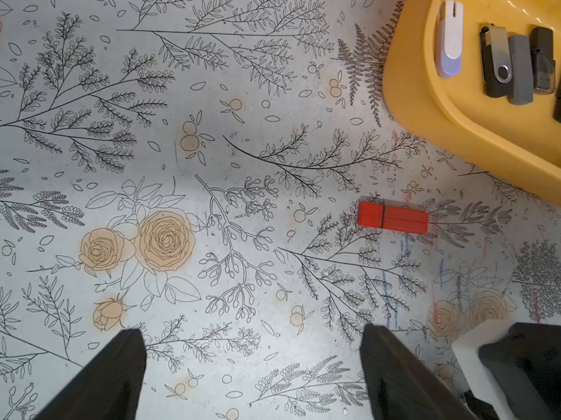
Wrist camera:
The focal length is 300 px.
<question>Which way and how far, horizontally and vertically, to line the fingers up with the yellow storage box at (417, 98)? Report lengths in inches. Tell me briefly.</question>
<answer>It needs 4.3 in right and 1.5 in up.</answer>
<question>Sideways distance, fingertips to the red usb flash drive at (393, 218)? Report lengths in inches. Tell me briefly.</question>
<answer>4.3 in right, roughly.</answer>
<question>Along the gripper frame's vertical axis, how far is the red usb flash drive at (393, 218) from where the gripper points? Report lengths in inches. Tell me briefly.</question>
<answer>Shift 1.8 in down.</answer>
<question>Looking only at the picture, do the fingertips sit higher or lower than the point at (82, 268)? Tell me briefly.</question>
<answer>The fingertips are lower in the picture.</answer>
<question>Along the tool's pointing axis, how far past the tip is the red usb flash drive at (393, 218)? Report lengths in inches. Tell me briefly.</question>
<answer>Looks like 4.9 in.</answer>
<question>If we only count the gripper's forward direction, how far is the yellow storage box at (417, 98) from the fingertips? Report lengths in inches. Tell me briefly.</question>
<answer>About 5.1 in.</answer>
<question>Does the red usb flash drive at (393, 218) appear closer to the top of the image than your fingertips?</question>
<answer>Yes.</answer>
